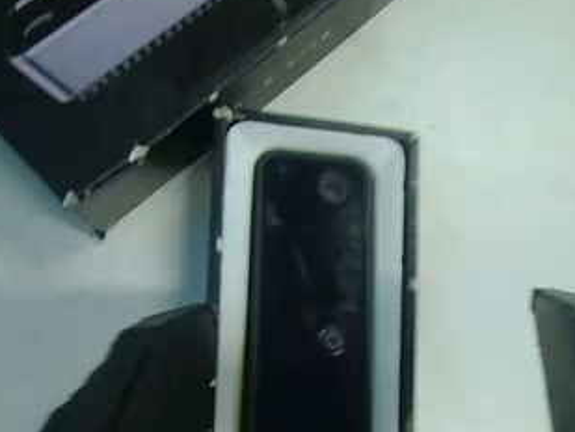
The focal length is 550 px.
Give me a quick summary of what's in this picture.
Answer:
A worn black box with a white inner tray holding a dark, glossy rounded object sits on a pale surface, next to another black box with a picture printed on it, with dark gripper fingers at the edges.
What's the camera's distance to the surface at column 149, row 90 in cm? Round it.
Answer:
13 cm, roughly.
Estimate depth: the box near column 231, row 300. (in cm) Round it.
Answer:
Its depth is about 13 cm.
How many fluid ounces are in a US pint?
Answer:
There are 16 US fluid ounces in a US pint.
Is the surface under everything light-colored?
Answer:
Yes, it's pale.
